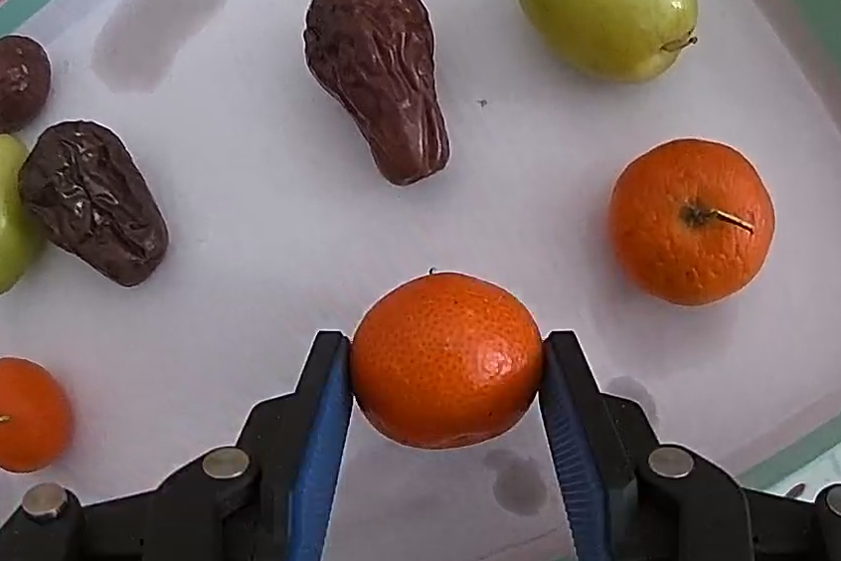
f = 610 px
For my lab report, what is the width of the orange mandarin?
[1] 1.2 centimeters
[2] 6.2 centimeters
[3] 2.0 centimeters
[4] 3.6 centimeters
[4] 3.6 centimeters
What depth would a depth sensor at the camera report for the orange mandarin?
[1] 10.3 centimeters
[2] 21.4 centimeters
[1] 10.3 centimeters
